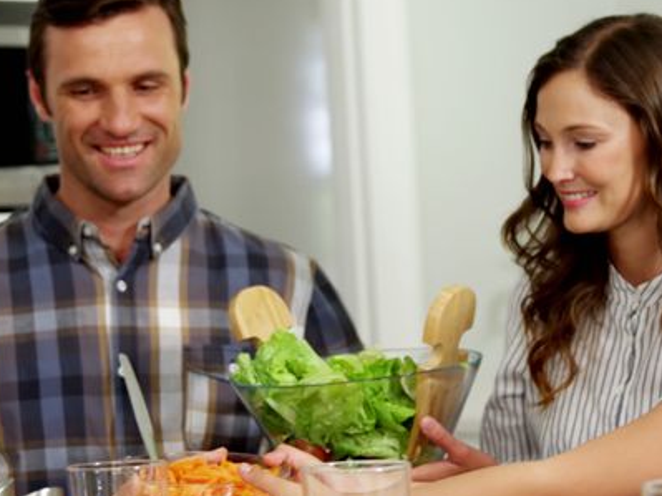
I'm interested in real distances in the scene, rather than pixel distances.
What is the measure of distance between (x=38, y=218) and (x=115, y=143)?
0.16 meters

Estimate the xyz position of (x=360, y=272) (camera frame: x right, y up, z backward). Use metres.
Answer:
(0.05, -0.05, -3.01)

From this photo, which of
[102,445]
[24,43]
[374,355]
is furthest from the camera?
[24,43]

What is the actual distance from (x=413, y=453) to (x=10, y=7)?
1.70m

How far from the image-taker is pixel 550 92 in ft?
6.50

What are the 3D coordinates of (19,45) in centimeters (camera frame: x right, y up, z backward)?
(-57, 37, -299)

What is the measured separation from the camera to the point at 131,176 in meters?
2.36

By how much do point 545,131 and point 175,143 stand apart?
0.65 metres

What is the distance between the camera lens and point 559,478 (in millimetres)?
1475

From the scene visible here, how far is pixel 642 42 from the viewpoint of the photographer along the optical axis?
1.99 m

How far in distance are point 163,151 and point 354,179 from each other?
25.9 inches

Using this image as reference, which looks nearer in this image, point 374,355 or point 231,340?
point 374,355

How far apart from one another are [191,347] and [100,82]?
1.33ft

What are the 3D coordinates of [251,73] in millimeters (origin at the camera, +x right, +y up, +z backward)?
(-162, 354, -3357)

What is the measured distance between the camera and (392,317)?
2984 millimetres

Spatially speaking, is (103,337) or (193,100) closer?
(103,337)

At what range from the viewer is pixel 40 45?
2414mm

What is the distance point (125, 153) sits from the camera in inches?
93.0

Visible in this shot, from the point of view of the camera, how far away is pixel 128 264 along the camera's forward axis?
235 centimetres

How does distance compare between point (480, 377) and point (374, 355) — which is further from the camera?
point (480, 377)

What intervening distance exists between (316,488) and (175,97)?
1287 mm

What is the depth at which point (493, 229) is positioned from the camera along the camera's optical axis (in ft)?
10.0

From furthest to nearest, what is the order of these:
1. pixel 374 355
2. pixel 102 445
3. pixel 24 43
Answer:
pixel 24 43 > pixel 102 445 > pixel 374 355
